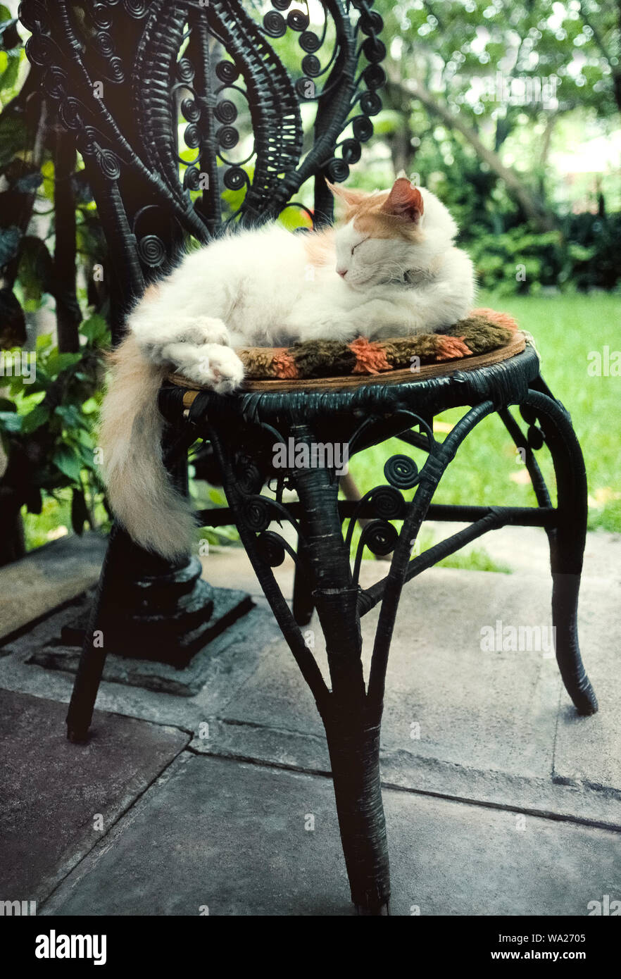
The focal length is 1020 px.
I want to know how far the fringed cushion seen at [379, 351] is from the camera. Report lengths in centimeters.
Looks like 98.4 centimeters.
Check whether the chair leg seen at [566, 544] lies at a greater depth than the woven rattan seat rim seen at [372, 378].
yep
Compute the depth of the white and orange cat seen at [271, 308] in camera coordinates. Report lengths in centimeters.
110.3 centimeters or so.
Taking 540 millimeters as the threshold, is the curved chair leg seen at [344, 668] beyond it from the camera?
yep
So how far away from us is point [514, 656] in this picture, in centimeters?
139.2 centimeters.
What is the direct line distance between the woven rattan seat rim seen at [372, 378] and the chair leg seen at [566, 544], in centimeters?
I get 36.5 centimeters.
